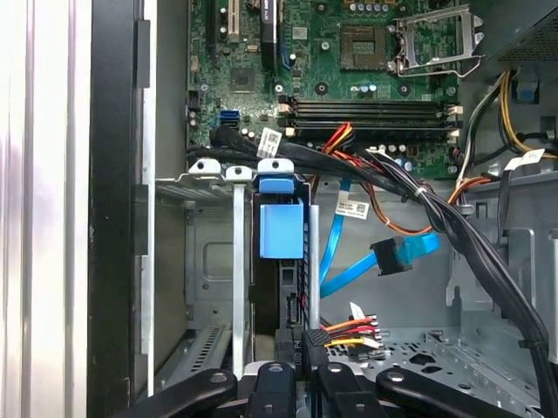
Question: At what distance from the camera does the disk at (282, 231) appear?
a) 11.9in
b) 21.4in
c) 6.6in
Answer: c)

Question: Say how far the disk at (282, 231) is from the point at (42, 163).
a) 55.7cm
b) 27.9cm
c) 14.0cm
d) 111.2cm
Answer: b)

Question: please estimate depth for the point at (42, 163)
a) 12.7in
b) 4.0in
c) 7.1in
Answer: a)

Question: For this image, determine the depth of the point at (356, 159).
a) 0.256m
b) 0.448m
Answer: a)

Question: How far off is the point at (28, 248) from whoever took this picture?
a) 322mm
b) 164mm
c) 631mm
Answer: a)

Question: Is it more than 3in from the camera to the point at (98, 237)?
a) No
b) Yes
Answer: b)

